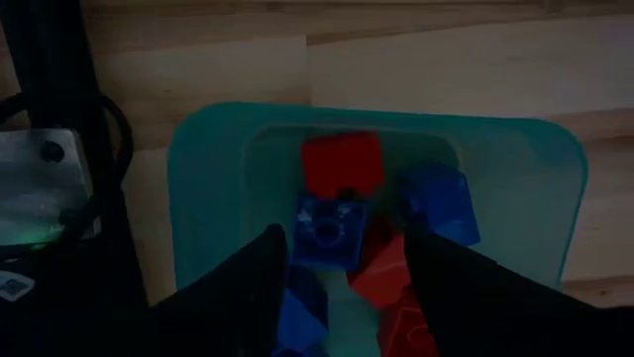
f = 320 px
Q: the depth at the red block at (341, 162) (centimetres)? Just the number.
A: 13.1
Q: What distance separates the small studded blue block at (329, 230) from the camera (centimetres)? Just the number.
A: 14.2
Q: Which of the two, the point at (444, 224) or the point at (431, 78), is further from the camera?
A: point at (431, 78)
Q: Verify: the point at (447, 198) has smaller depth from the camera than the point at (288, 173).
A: yes
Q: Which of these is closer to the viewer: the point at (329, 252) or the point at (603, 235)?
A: point at (329, 252)
